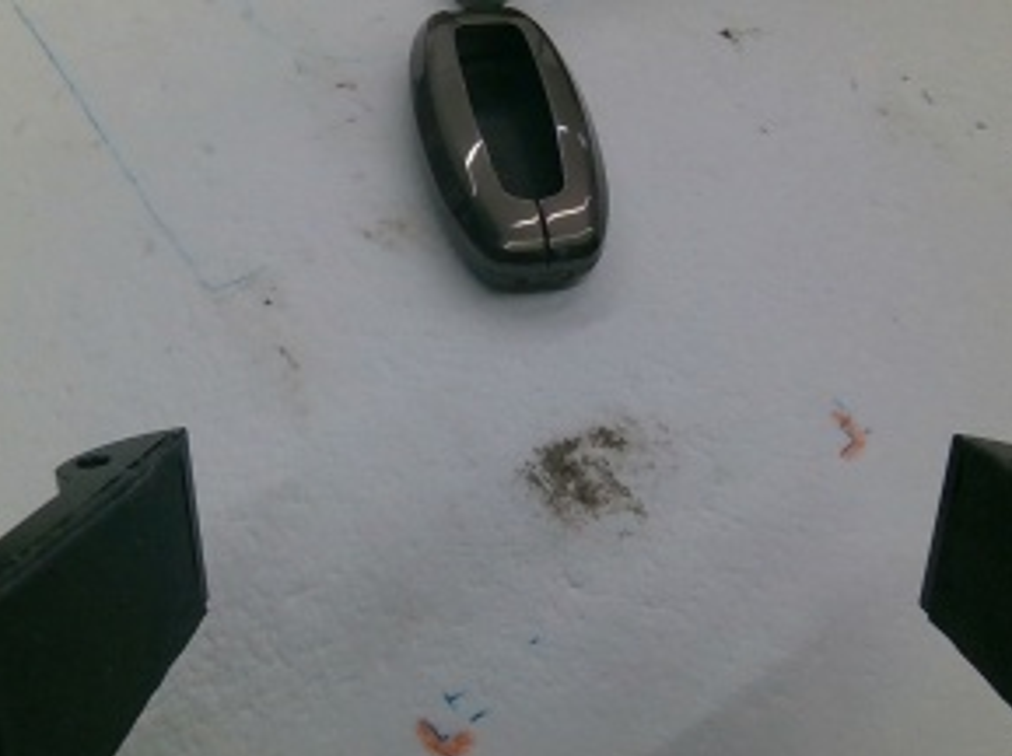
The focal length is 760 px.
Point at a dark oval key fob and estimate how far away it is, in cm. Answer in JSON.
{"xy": [498, 110], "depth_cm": 17.8}
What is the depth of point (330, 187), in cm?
18.4
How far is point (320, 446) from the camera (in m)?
0.147
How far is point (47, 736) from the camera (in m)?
0.062
